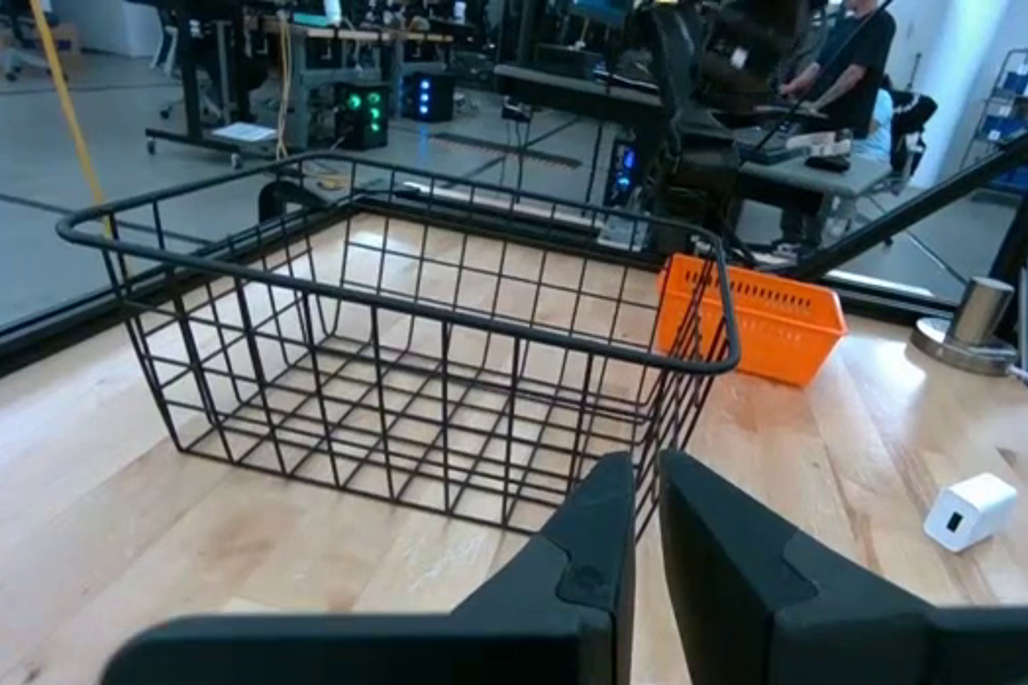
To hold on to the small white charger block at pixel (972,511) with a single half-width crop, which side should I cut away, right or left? Left
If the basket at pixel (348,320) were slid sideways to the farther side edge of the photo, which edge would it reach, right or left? Right
